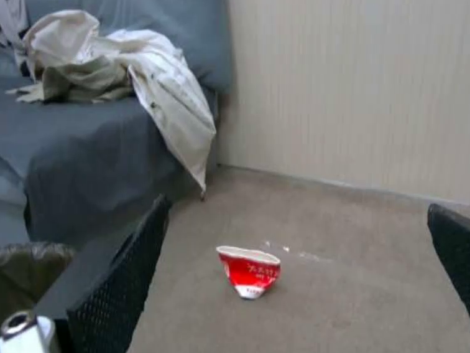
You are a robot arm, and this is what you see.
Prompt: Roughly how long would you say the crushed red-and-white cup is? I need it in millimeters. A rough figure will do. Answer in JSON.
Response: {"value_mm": 127}

